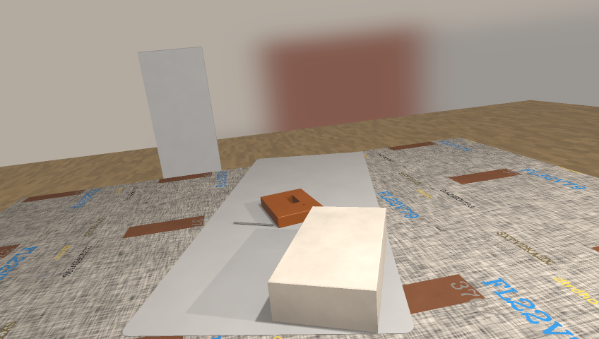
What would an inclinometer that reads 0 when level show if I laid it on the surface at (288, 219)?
90 degrees.

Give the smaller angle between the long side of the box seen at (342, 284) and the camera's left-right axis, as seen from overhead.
75 degrees.

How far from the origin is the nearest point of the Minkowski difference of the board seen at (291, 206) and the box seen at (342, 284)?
50mm.

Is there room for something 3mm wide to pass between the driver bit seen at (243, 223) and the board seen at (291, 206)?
Yes.

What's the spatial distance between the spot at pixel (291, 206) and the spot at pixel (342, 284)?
269mm.

